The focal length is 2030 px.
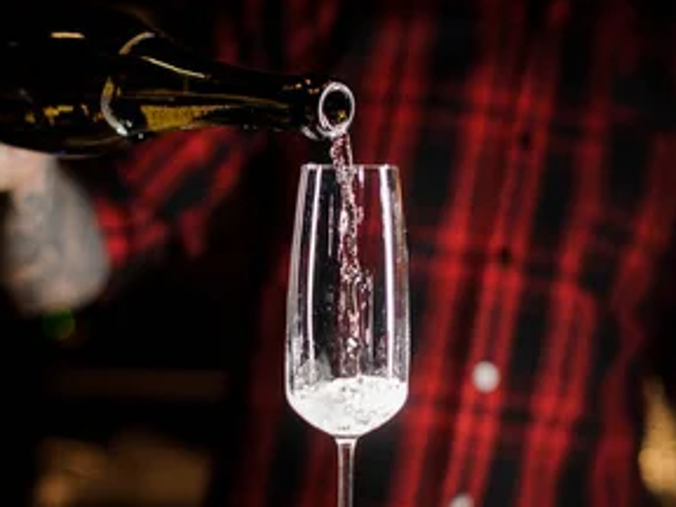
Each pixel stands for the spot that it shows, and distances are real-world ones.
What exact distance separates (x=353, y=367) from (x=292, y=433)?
0.99 m

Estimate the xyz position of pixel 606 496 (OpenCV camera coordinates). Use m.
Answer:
(0.30, 0.27, 2.27)

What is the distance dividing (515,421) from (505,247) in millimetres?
191

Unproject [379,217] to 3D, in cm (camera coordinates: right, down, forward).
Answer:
(3, -2, 127)

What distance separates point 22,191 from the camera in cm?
201

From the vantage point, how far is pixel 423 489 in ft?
7.29

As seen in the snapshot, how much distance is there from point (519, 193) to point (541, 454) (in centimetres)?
29

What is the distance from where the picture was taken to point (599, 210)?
2265 mm

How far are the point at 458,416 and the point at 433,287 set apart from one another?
0.14 m

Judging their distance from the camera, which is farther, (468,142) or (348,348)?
(468,142)

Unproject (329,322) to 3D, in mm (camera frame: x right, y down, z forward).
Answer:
(-5, 43, 1255)

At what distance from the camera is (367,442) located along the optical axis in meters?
2.24

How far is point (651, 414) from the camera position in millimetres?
3479

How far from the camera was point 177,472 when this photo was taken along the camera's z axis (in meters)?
3.50

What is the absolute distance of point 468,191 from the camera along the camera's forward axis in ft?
7.34

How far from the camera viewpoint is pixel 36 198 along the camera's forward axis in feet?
6.71

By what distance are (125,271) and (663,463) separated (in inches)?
59.3

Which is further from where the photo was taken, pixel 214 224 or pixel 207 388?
pixel 207 388

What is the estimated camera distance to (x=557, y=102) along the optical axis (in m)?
2.29

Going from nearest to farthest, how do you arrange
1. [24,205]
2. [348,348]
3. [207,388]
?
[348,348]
[24,205]
[207,388]

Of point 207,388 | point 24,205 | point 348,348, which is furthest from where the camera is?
point 207,388

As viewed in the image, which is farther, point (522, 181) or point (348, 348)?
point (522, 181)

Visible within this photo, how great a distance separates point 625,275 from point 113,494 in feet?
4.88
